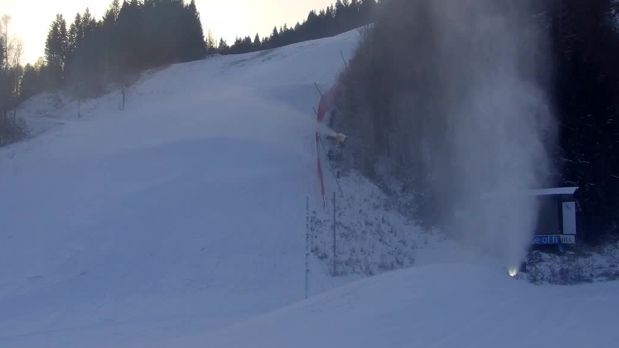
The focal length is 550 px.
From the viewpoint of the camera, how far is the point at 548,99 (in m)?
24.2

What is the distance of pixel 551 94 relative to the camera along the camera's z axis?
24262mm

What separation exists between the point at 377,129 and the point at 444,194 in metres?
5.06

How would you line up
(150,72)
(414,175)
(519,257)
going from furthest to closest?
(150,72), (414,175), (519,257)

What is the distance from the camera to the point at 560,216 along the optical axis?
65.2 ft

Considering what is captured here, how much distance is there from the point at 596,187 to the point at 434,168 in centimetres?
700

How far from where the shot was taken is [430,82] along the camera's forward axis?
2799cm

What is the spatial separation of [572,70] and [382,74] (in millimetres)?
9321

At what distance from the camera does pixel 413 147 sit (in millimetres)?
27411

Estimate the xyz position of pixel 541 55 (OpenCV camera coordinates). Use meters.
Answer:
(10.86, -5.56, 25.56)

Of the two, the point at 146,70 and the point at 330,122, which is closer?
the point at 330,122

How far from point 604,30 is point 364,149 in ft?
44.2

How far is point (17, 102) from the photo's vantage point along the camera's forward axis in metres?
52.6

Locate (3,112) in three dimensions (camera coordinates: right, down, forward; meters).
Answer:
(-23.62, -4.76, 42.80)

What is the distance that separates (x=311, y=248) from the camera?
1999 centimetres

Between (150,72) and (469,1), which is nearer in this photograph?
(469,1)

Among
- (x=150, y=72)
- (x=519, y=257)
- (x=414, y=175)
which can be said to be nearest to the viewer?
(x=519, y=257)

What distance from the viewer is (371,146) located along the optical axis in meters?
27.8

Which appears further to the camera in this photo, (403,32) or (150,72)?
(150,72)

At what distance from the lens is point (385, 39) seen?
99.5 feet

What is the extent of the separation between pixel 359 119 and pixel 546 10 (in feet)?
34.7

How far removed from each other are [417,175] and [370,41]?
9.03 meters

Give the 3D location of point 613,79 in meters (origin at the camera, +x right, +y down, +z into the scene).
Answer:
(14.43, -4.47, 25.92)
